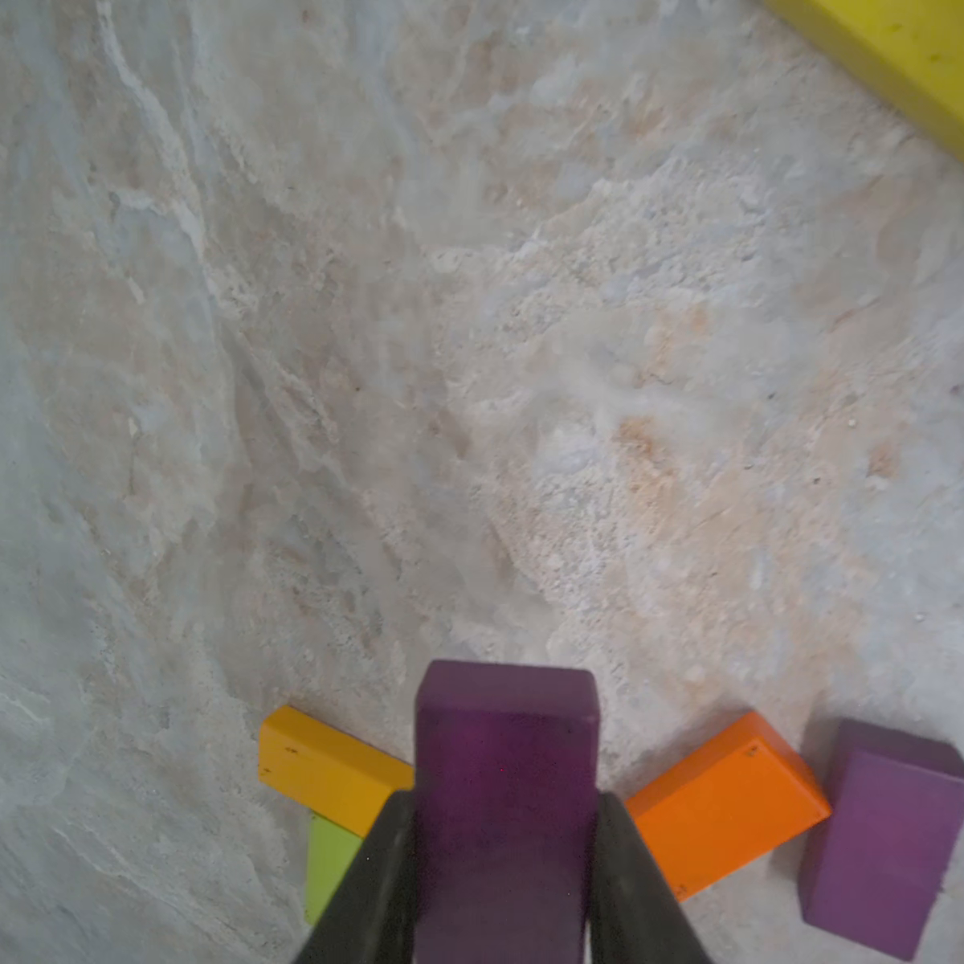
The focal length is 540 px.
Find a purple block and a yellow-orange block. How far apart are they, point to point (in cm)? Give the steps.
Purple block: at (503, 720), depth ≈ 7.8 cm
Yellow-orange block: at (320, 765), depth ≈ 21.5 cm
Offset in the image plane ≈ 10.0 cm
Depth offset = 21.5 - 7.8 = 13.7 cm
Distance = √(offset in the image plane² + depth offset²) = √(10.0² + 13.7²) = 17.0 cm
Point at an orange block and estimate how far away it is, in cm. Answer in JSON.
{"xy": [738, 798], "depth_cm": 15.8}
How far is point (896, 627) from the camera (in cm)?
14.5
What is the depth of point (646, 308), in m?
0.15
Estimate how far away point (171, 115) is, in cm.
18.6
